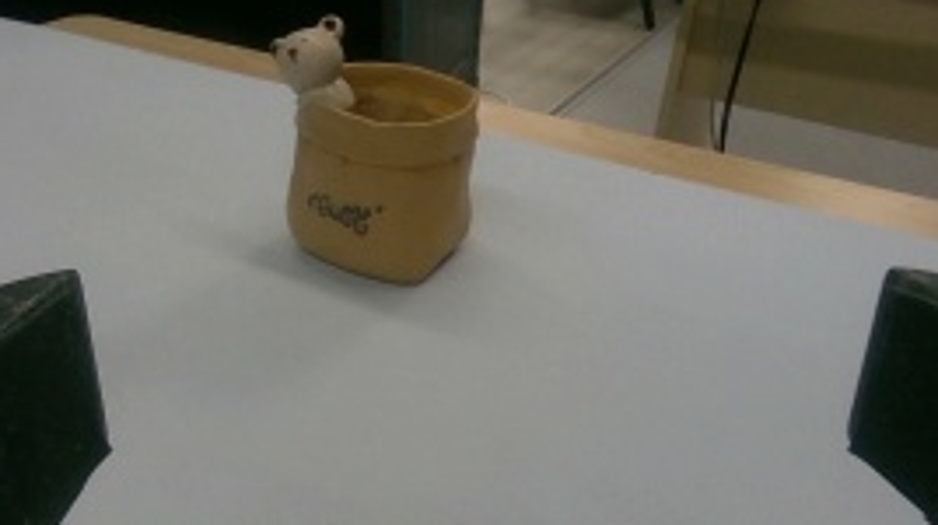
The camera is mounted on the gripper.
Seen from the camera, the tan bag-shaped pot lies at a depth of 0.31m.
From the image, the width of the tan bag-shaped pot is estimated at 0.07m.
